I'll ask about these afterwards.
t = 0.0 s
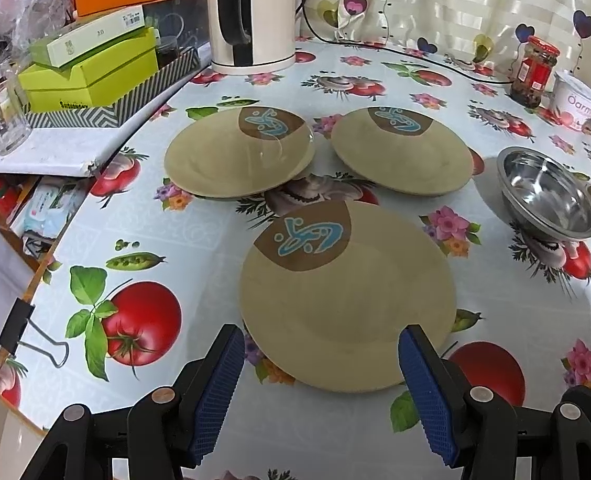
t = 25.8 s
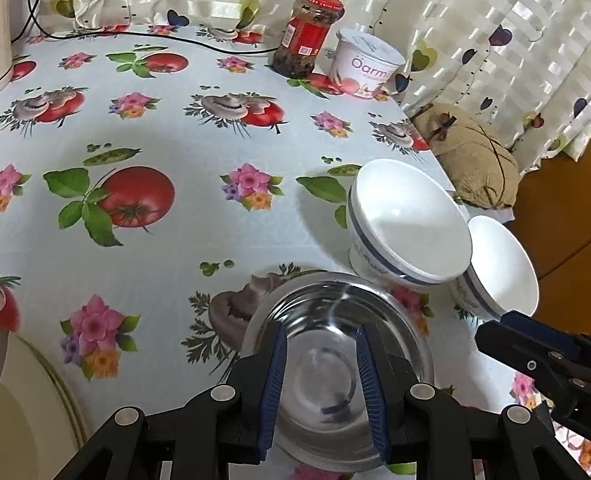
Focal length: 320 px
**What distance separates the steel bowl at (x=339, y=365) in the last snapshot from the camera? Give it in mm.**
218

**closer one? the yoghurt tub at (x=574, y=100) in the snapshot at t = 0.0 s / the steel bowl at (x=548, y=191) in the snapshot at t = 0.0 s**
steel bowl

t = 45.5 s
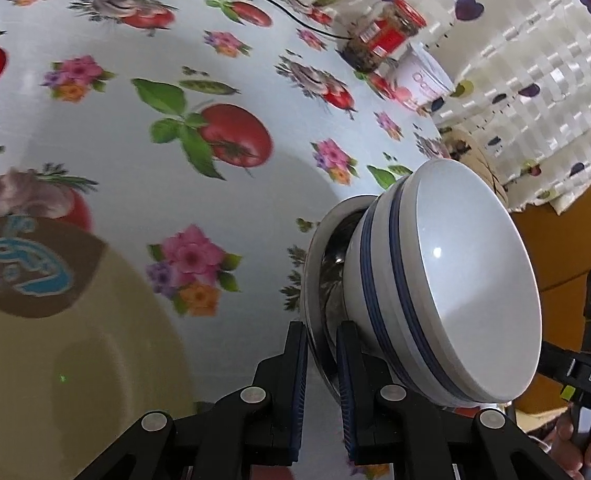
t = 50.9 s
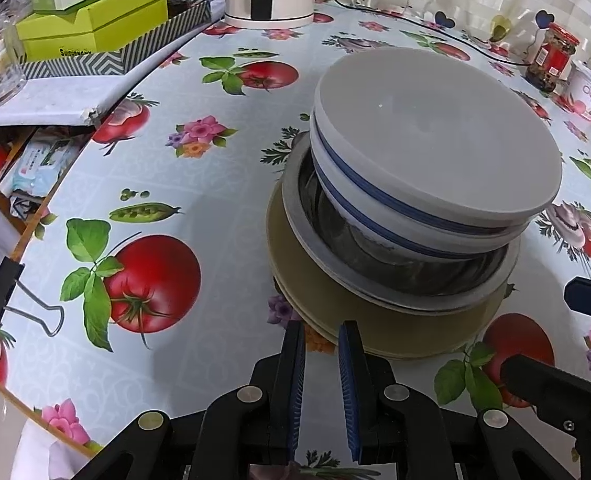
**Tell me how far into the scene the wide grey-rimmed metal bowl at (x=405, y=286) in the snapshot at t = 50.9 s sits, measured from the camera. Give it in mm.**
131

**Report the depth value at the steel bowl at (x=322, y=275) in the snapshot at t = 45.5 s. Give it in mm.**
138

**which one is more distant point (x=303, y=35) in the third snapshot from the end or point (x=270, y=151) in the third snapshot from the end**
point (x=303, y=35) in the third snapshot from the end

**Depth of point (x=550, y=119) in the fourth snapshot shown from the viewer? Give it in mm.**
352

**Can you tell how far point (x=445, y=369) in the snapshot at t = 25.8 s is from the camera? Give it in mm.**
240

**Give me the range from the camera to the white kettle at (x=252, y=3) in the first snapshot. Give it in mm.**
366

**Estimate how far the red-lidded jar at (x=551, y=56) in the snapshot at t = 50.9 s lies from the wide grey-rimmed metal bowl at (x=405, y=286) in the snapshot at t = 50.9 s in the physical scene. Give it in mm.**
571

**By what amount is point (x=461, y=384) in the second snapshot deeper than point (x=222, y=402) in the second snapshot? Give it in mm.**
162

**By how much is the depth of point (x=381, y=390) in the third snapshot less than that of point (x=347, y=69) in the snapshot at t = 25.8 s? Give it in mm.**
358

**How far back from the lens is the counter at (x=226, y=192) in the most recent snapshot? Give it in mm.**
224

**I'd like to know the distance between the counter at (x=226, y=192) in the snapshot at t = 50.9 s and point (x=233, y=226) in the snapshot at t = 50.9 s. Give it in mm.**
30

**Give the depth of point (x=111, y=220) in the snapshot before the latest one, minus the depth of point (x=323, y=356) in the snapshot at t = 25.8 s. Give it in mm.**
-54

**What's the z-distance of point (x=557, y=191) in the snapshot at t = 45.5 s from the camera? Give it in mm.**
748

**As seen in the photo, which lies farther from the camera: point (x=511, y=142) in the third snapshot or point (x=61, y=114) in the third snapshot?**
point (x=511, y=142) in the third snapshot

